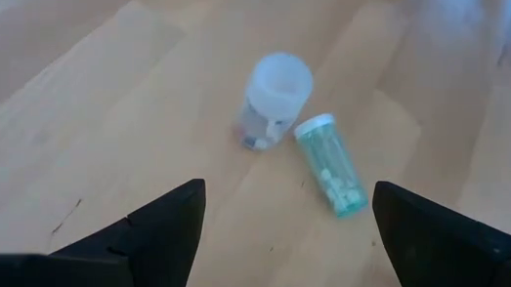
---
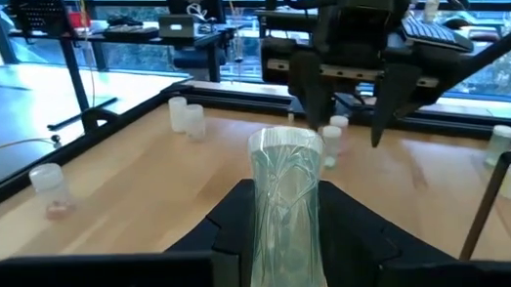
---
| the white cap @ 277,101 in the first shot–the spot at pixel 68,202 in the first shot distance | 12.6 centimetres |
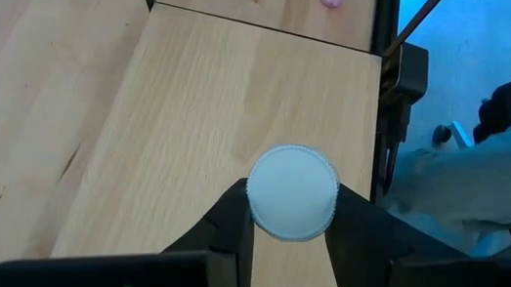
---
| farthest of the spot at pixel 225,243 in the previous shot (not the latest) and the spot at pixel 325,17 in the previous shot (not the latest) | The spot at pixel 325,17 in the previous shot (not the latest) |
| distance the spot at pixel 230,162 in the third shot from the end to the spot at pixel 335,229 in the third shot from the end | 8.0 centimetres |
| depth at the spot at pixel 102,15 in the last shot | 30.8 centimetres |
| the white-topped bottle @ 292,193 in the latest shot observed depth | 9.1 centimetres |
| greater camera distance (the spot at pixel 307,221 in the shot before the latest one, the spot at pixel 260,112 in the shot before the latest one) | The spot at pixel 260,112 in the shot before the latest one |
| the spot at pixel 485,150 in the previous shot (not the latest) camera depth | 52.9 centimetres |
